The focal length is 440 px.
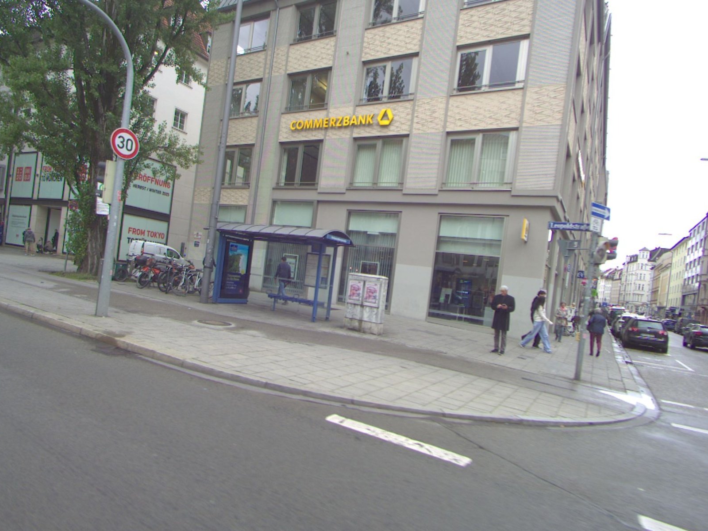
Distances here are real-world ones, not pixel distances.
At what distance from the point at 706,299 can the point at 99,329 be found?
76.7m

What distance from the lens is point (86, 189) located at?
16374mm

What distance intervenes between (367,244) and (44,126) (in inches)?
563

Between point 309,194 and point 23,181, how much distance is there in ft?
93.5

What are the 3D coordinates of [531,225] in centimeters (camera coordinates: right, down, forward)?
(638, -137, 1603)

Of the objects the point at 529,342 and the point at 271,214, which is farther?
the point at 271,214

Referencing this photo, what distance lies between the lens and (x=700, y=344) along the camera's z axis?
25.8 m

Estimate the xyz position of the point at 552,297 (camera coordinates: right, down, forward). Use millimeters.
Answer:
(8603, 1328, 19229)

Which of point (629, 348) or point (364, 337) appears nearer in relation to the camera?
point (364, 337)

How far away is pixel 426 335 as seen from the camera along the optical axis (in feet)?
44.3

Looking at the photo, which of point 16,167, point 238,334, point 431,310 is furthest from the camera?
point 16,167

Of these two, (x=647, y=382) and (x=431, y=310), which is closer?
(x=647, y=382)

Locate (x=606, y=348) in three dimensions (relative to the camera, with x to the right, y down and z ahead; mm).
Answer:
(10267, 3260, 18086)

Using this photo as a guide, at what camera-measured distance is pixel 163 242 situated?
32495 mm

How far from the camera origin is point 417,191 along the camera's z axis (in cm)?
1798

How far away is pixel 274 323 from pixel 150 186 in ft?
80.1

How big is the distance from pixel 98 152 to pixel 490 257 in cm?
1631

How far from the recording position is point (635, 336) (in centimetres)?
2126

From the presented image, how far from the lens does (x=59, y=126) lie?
16227mm

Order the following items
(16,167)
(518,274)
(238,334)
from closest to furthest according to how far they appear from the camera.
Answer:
(238,334), (518,274), (16,167)

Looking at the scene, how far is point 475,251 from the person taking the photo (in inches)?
696

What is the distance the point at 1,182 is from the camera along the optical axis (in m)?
36.3

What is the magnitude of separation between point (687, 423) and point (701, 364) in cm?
1344
